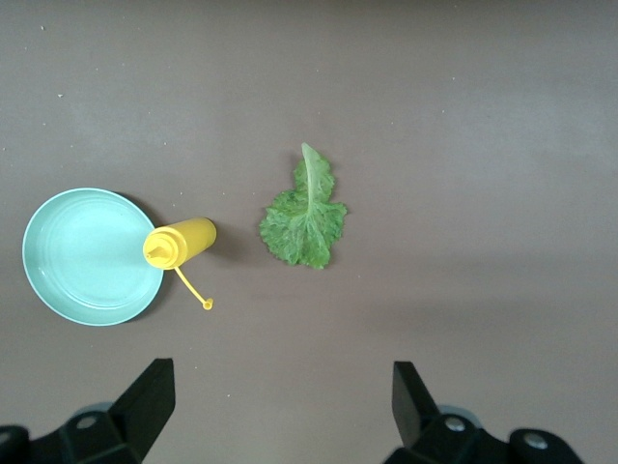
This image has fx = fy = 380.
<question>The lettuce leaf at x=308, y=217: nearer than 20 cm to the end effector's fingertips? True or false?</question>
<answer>False.</answer>
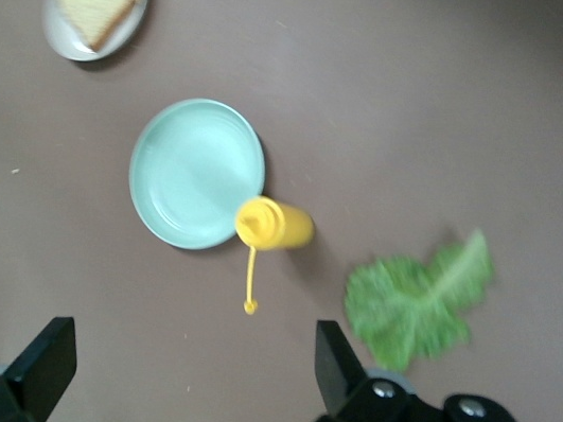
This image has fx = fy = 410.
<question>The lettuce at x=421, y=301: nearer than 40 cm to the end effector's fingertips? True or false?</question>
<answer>True.</answer>
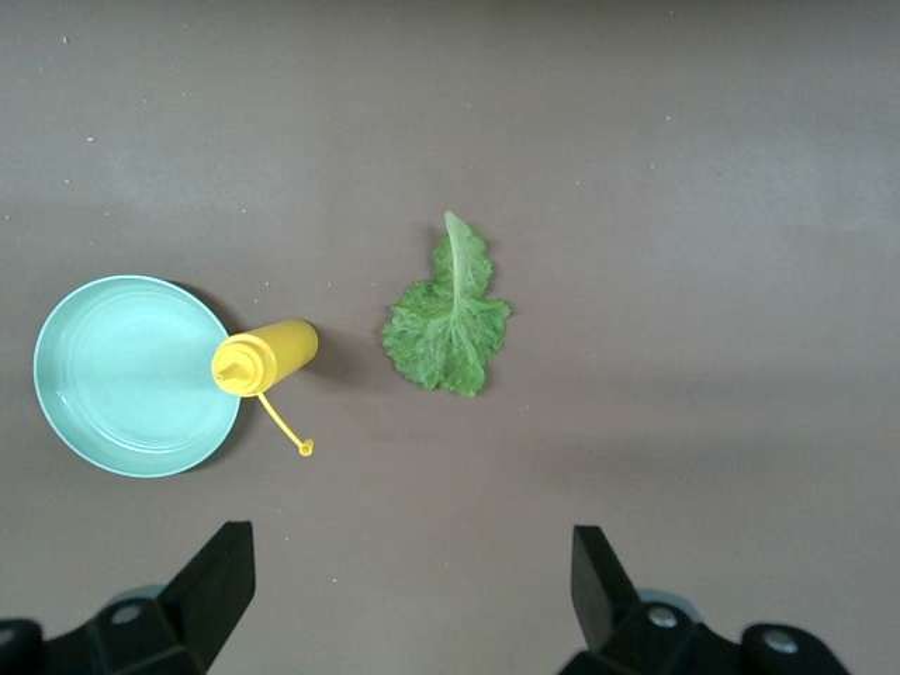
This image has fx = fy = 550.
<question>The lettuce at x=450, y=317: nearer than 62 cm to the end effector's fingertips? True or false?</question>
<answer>True.</answer>
